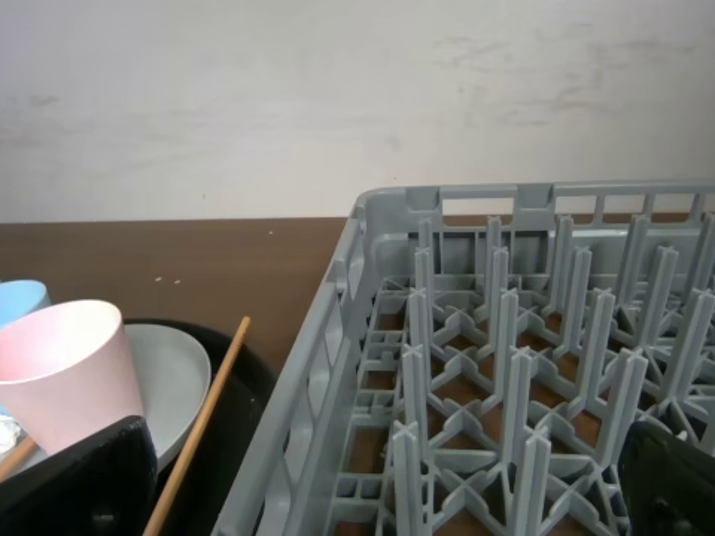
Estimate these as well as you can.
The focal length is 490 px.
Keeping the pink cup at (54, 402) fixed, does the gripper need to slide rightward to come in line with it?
No.
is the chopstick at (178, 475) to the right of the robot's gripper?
No.
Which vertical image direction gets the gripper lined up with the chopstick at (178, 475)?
Down.
